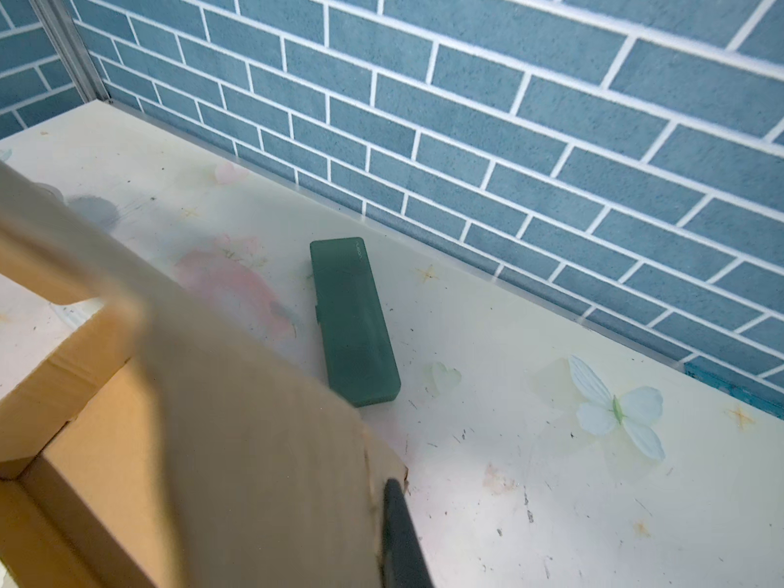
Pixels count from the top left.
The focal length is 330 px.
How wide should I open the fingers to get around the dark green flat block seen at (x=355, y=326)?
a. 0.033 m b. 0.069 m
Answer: b
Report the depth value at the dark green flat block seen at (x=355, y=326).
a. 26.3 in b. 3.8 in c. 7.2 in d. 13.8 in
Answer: d
